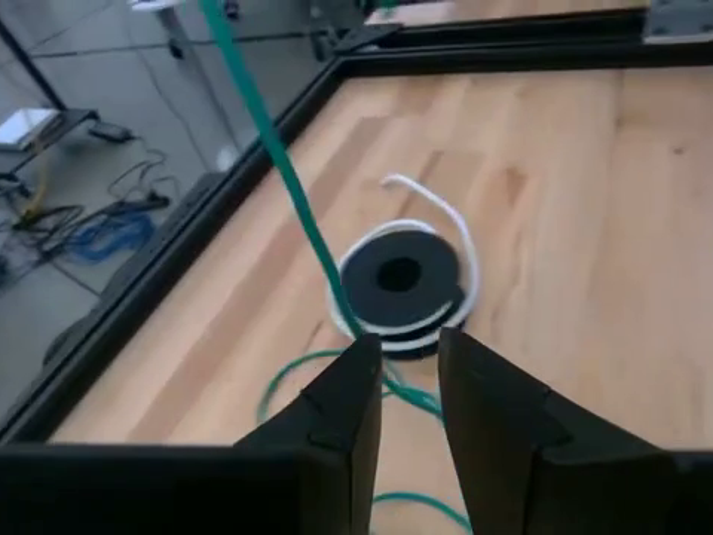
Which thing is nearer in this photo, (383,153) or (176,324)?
(176,324)

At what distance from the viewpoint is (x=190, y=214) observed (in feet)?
1.236

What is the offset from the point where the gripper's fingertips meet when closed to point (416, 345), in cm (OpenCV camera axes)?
(2.0, 2.2, 14.8)

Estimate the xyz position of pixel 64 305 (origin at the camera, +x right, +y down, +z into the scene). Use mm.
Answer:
(-985, 128, 1635)

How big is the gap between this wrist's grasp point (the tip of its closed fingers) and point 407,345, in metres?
0.151

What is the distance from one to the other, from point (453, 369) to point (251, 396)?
0.674 ft

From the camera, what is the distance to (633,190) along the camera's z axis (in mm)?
302

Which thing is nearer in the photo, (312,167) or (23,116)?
(312,167)

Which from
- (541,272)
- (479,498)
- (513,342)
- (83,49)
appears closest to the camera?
(479,498)

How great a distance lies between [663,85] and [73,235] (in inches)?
81.09

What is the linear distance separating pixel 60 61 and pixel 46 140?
1766 mm

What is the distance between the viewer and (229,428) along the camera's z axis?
0.855 feet

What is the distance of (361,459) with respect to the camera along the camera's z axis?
0.069m

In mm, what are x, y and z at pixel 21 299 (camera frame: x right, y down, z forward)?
(-1196, 114, 1729)

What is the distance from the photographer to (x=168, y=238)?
36.2cm

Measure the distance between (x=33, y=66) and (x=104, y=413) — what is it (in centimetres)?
283.9

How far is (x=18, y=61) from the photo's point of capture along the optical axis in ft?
8.102

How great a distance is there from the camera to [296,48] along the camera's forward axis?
2.651 meters

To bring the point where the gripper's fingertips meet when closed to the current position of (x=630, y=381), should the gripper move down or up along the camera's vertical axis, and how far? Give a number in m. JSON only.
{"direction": "down", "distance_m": 0.033}

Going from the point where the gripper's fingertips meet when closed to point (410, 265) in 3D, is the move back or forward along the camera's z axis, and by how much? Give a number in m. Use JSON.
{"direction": "forward", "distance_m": 0.157}

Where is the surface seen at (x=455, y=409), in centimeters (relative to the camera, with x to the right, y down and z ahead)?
(1.8, 2.7, 8.9)

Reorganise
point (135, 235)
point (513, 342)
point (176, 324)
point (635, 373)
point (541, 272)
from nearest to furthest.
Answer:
1. point (635, 373)
2. point (513, 342)
3. point (541, 272)
4. point (176, 324)
5. point (135, 235)

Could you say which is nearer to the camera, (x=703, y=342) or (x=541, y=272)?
(x=703, y=342)

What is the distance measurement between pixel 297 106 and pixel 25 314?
164.2 cm

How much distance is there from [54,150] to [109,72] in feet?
3.177

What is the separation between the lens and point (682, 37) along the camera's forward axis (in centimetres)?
36.8

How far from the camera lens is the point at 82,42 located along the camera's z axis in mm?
3551
